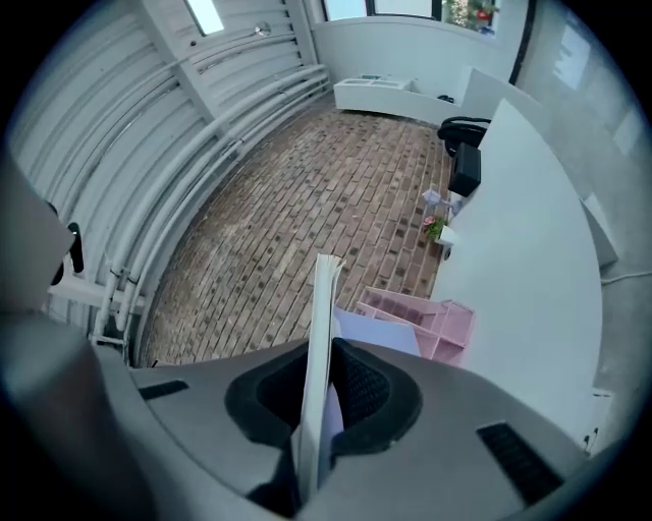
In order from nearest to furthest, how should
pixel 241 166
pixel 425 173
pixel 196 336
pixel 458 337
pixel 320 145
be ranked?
pixel 458 337 < pixel 196 336 < pixel 425 173 < pixel 320 145 < pixel 241 166

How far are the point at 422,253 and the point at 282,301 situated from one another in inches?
27.74

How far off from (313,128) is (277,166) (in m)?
0.610

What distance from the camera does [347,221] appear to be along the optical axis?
31.33 inches

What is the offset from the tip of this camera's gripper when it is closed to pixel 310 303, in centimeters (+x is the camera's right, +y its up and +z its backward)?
(-7.8, -14.5, -57.4)

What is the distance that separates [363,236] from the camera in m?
0.751

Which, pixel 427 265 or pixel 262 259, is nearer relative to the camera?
pixel 427 265

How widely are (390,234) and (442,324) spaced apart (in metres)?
0.523

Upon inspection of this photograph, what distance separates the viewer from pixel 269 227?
87.1cm

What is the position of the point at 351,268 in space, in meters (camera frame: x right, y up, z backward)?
(0.107, -0.037, -0.707)

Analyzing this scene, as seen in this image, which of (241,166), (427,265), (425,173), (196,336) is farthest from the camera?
(241,166)

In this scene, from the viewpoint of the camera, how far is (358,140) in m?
1.042

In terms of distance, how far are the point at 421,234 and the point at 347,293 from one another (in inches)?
18.59

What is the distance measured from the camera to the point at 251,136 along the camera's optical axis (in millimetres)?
1278

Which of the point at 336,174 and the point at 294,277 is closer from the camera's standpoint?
the point at 294,277

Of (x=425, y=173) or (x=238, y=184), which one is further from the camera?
(x=238, y=184)

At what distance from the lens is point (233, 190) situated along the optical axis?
1.080m

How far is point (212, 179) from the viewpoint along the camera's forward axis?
120.4 centimetres

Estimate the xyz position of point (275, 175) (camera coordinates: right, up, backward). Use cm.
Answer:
(-40.1, 63.7, -104.0)

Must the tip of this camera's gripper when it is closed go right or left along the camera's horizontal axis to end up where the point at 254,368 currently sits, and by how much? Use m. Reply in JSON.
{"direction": "left", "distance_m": 0.028}

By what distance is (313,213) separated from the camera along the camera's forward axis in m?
0.851

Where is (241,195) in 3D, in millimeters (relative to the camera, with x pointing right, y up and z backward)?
(-660, 489, -1031)

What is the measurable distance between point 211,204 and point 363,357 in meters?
1.537

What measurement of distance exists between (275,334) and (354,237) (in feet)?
1.967

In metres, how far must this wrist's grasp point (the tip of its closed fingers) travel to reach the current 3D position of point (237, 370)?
0.062

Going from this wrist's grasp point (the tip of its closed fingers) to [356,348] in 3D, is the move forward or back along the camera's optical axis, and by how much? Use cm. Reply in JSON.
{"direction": "back", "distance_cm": 1.9}

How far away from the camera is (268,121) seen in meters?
1.245
